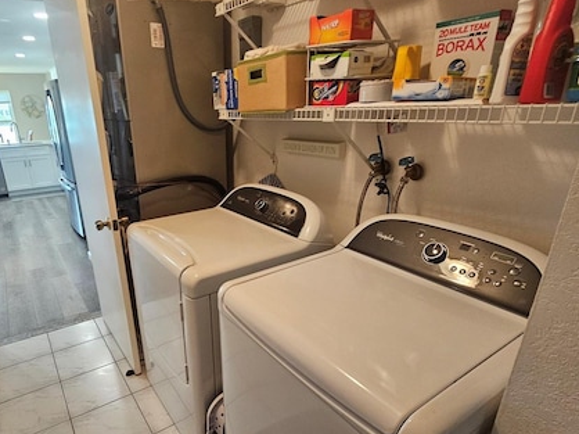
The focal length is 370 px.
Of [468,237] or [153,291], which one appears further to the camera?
[153,291]

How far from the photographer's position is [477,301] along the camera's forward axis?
38.7 inches

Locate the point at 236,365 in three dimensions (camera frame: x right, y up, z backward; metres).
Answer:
(-0.15, -0.41, -0.98)

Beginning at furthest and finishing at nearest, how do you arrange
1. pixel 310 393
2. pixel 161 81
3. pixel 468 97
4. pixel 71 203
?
pixel 71 203 > pixel 161 81 > pixel 468 97 > pixel 310 393

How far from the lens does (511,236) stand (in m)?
1.18

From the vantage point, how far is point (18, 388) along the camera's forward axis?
1.78 metres

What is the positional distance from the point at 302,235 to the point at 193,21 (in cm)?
122

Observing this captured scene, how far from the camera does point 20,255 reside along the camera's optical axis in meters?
3.50

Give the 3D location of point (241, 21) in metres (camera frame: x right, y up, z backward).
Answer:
(-0.25, 0.93, -1.82)

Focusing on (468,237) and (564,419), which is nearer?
(564,419)

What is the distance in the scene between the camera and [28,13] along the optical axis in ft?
11.5

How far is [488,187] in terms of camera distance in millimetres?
1211

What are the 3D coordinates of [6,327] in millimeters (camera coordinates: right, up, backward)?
(-2052, -800, -2314)

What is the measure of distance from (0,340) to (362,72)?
2704 mm

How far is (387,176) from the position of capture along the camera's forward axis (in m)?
1.45

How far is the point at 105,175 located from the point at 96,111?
0.27 m

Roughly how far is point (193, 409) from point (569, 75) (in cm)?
147

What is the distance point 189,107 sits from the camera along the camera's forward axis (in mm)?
1898

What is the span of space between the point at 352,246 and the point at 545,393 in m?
0.71

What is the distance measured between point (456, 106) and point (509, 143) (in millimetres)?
328

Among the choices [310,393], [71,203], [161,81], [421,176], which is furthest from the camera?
[71,203]

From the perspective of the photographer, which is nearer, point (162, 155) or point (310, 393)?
point (310, 393)

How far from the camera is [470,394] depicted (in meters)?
0.68
